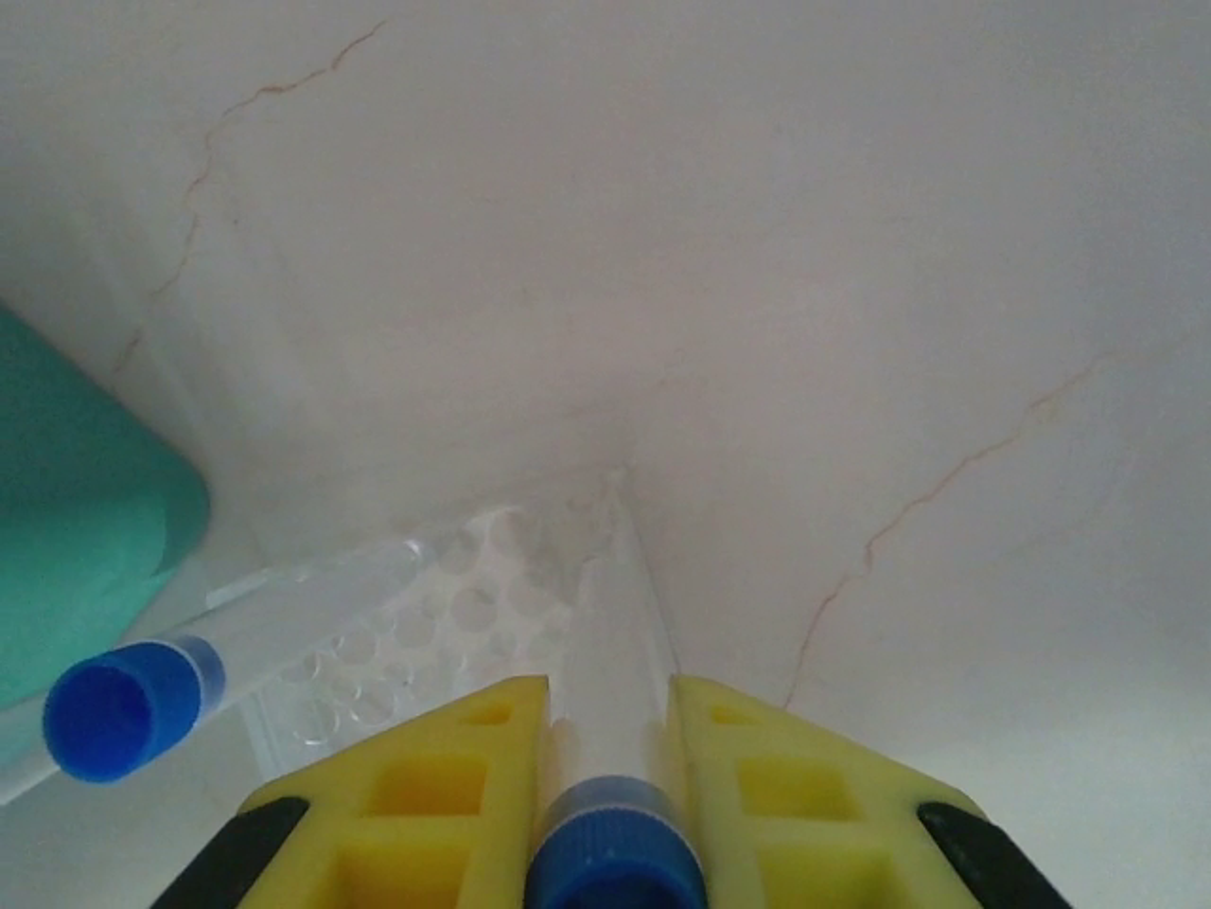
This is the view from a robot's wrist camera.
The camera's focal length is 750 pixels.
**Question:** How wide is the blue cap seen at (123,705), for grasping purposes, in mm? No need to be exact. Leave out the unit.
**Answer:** 15

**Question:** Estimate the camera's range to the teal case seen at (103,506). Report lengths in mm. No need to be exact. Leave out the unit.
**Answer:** 194

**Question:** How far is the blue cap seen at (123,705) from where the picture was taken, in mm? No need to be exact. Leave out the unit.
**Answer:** 92

